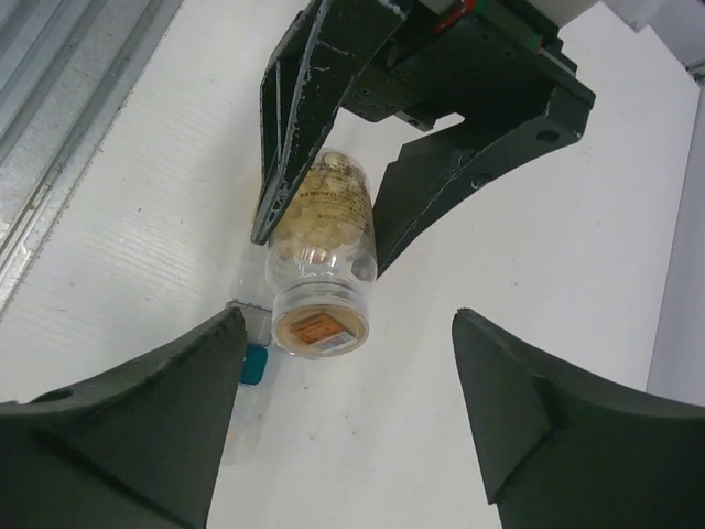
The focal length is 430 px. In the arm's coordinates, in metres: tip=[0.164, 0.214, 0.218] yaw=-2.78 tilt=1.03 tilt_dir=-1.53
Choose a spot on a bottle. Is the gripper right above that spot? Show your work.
Bottle: pixel (322, 258)
Spot straight below the gripper: (332, 316)
Gap right in the picture ~ -0.001 m
Gap up in the picture ~ 0.023 m
Picture right, in the arm's axes = (cos(yaw), sin(yaw)) = (cos(-2.78), sin(-2.78)) = (-0.935, -0.354)
Picture up, in the arm's axes = (-sin(yaw), cos(yaw)) = (0.354, -0.935)
Move = gap right * picture right + gap up * picture up = -0.001 * (-0.935, -0.354) + 0.023 * (0.354, -0.935) = (0.009, -0.021) m
Goal = tip + move = (0.164, 0.214) + (0.009, -0.021) = (0.173, 0.193) m
Distance to move = sqrt(0.009**2 + (-0.021)**2) = 0.023 m
Lined up (within 0.02 m)? 0.023 >= 0.02, so no
